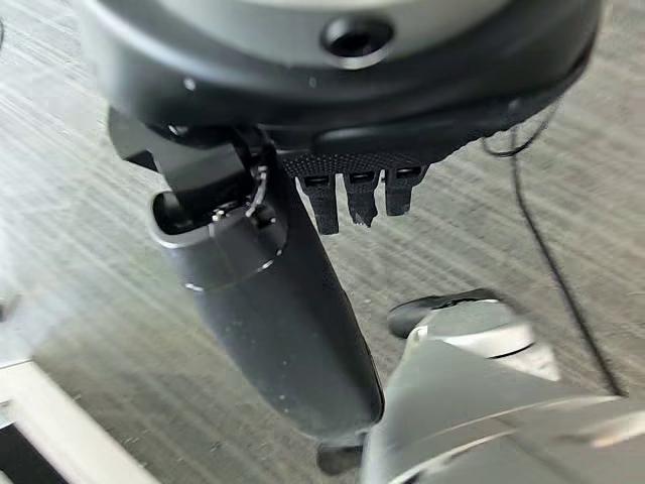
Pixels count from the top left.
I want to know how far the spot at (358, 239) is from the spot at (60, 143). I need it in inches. About 29.5 inches apart.
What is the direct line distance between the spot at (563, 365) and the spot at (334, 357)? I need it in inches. It's about 23.5 inches.
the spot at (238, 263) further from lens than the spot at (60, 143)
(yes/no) No.
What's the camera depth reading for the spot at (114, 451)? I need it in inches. 25.4 inches or so.
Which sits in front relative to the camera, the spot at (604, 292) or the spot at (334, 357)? Looks like the spot at (334, 357).
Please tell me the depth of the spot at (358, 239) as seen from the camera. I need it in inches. Looks like 23.1 inches.
